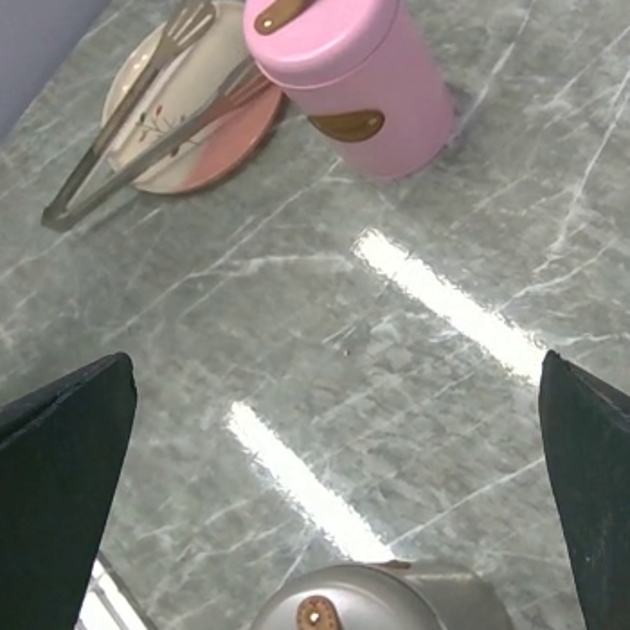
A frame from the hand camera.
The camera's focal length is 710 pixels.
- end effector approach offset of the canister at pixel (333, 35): 32 cm
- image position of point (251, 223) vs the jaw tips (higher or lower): Higher
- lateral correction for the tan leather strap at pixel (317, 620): Left
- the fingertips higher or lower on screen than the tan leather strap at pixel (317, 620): Higher
